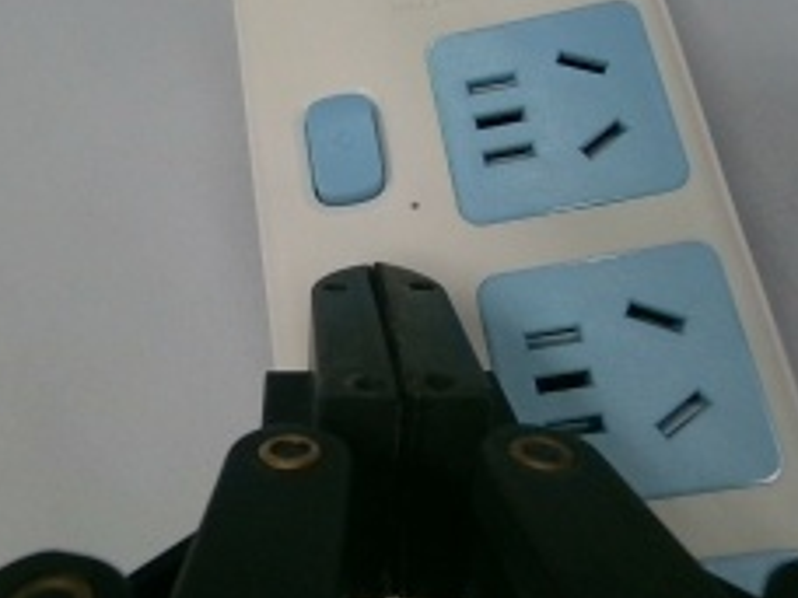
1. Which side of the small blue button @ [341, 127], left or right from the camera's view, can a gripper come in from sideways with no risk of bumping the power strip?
Left.
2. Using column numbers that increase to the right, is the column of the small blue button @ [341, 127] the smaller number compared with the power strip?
Yes.
